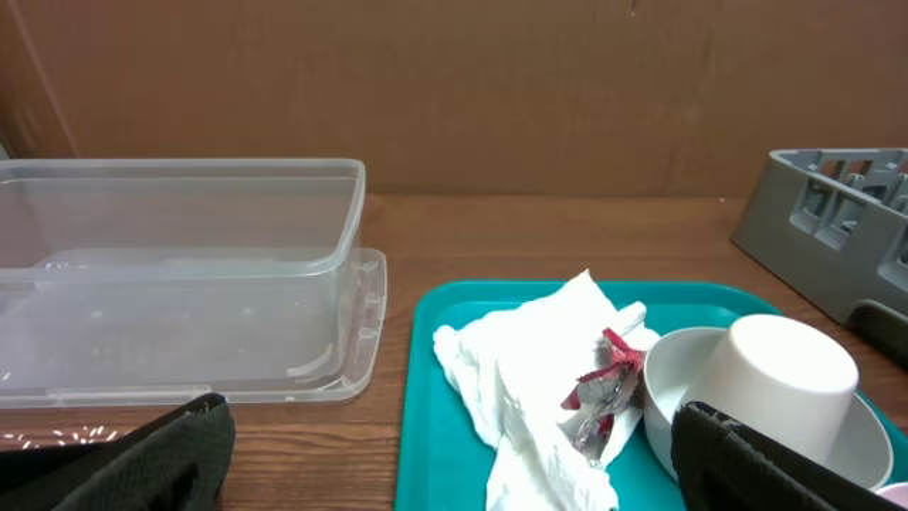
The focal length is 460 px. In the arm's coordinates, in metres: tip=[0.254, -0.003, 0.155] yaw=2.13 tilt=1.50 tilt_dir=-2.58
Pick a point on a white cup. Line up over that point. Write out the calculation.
White cup: at (779, 372)
Spot straight below the gripper: below the image
Error right in the image ~ 0.157 m
Error up in the image ~ 0.096 m
Image right, in the arm's axes = (cos(yaw), sin(yaw)) = (cos(2.13), sin(2.13)) = (-0.531, 0.848)
Image up, in the arm's axes = (-sin(yaw), cos(yaw)) = (-0.848, -0.531)
Move = error right * image right + error up * image up = 0.157 * (-0.531, 0.848) + 0.096 * (-0.848, -0.531) = (-0.165, 0.082) m
New position = tip + move = (0.254, -0.003) + (-0.165, 0.082) = (0.089, 0.079) m
Distance to move = sqrt((-0.165)**2 + 0.082**2) = 0.184 m
Lined up to begin with (within 0.02 m)? 0.184 >= 0.02, so no
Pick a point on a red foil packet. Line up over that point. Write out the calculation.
Red foil packet: at (603, 383)
Spot straight below the gripper: below the image
Error right in the image ~ 0.101 m
Error up in the image ~ 0.154 m
Image right, in the arm's axes = (cos(yaw), sin(yaw)) = (cos(2.13), sin(2.13)) = (-0.531, 0.848)
Image up, in the arm's axes = (-sin(yaw), cos(yaw)) = (-0.848, -0.531)
Move = error right * image right + error up * image up = 0.101 * (-0.531, 0.848) + 0.154 * (-0.848, -0.531) = (-0.184, 0.004) m
New position = tip + move = (0.254, -0.003) + (-0.184, 0.004) = (0.070, 0.001) m
Distance to move = sqrt((-0.184)**2 + 0.004**2) = 0.184 m
Lined up to begin with (within 0.02 m)? 0.184 >= 0.02, so no
